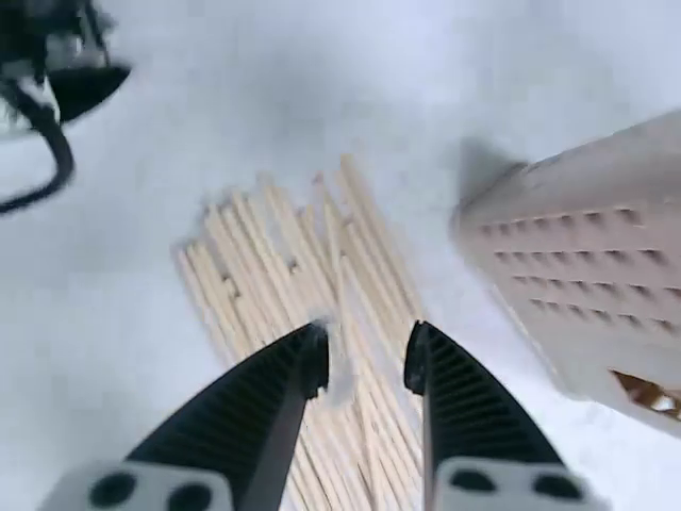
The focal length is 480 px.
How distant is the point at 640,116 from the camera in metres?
0.296

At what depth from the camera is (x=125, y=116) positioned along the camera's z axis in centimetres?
23.6

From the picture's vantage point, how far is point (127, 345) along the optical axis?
0.237 metres

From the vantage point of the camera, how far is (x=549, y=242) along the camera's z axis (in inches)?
7.94

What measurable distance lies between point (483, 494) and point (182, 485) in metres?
0.045

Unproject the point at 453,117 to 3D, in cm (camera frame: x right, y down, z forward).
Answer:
(5.9, -7.9, 27.4)

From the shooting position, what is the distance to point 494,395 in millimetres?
99

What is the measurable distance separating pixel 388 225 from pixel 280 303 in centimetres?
7.3

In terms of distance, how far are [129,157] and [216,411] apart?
18.0cm

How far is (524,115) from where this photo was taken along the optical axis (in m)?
0.283

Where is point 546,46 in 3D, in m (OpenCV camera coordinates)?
(0.117, -0.124, 0.286)

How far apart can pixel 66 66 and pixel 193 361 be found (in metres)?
0.156

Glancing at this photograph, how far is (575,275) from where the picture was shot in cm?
20.2

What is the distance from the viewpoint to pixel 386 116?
0.265 meters

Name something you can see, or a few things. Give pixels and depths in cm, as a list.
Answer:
- chopsticks (277,286): 25.2 cm
- basket (576,245): 18.7 cm
